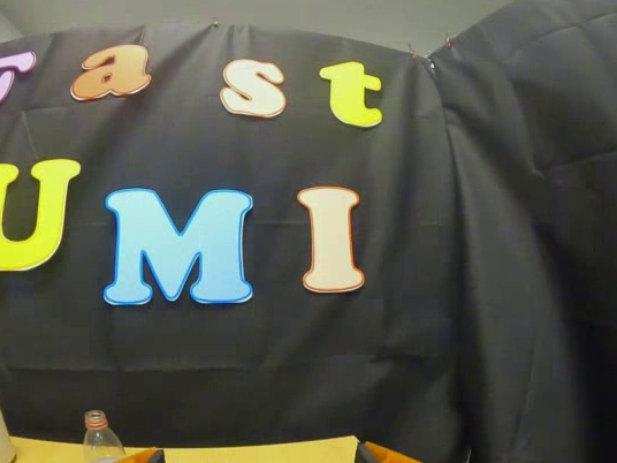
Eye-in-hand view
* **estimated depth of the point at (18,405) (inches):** 24.9
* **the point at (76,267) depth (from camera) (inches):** 30.8
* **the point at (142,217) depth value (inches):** 33.9
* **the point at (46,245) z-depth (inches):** 29.8
